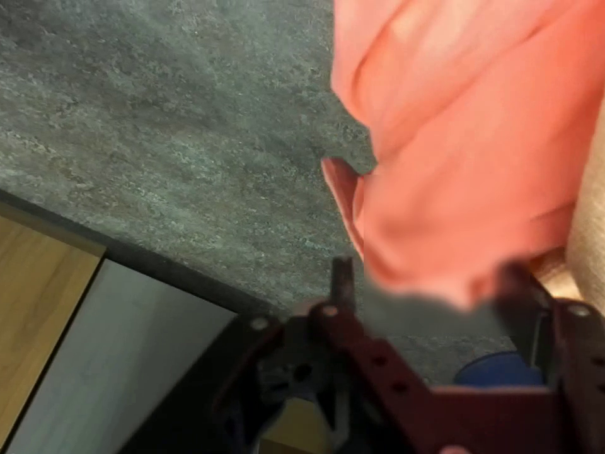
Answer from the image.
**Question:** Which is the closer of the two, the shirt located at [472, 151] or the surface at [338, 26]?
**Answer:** It looks like the shirt located at [472, 151] is nearer.

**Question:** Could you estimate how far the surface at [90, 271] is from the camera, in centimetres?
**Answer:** 150.3 cm or so.

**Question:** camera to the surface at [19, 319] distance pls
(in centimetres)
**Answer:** It's 129.4 cm away.

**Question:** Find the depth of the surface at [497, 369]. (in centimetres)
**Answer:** 199.9 cm.

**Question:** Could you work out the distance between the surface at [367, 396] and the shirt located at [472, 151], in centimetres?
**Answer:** Around 8.7 cm, point to point.

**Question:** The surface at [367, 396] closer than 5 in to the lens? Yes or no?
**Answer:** yes

